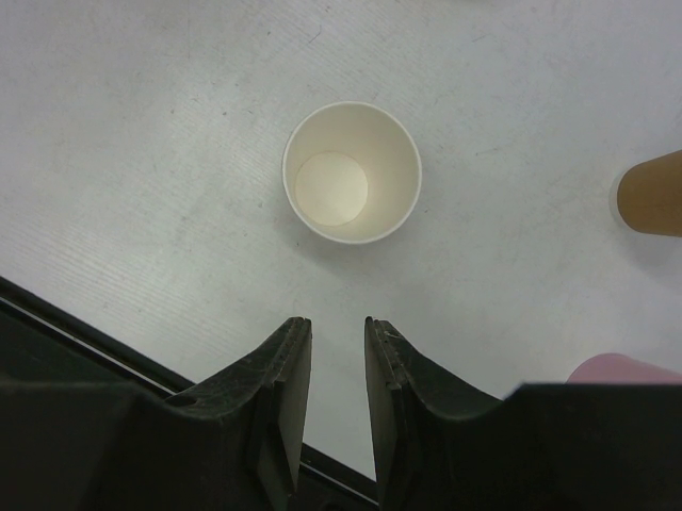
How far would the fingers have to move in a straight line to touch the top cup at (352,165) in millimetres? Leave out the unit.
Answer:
218
